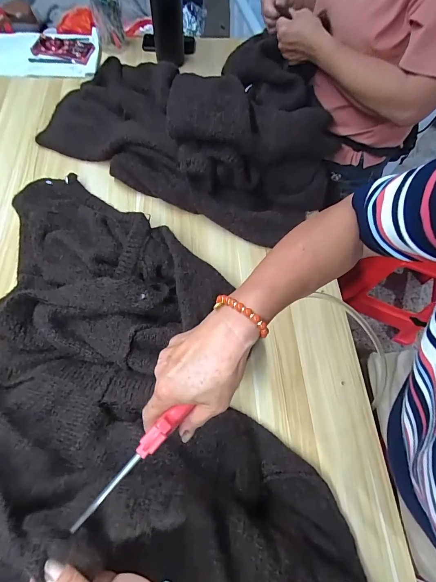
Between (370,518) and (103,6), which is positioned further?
(103,6)

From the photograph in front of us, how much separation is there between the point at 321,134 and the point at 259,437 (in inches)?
23.50

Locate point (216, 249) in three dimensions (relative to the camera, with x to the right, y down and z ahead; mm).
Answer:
(-4, -88, 668)

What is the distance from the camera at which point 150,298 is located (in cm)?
47.5

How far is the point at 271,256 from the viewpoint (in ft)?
1.067

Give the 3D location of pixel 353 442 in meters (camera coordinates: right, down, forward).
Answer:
(0.220, 0.245, 0.509)

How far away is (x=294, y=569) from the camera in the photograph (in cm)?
36.6

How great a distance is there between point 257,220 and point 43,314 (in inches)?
17.03

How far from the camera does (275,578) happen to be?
34.9cm

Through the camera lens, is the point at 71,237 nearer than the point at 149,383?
No

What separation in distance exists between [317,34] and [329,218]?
420mm

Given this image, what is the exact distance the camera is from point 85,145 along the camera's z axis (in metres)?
0.726

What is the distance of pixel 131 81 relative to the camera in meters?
0.719

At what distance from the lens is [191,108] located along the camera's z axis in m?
0.575

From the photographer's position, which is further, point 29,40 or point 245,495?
point 29,40

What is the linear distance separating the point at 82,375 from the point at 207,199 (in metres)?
0.399

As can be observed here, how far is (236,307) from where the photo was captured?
0.933 ft

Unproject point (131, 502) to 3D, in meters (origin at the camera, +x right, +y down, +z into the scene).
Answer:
(-0.090, 0.220, 0.325)

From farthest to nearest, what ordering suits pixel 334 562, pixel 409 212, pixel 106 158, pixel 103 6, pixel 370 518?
pixel 103 6 → pixel 106 158 → pixel 370 518 → pixel 334 562 → pixel 409 212

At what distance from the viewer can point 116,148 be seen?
0.682m

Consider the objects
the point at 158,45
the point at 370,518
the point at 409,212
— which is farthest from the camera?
the point at 158,45

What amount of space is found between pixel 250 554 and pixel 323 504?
6.06 inches

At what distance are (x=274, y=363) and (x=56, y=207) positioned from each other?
1.764ft
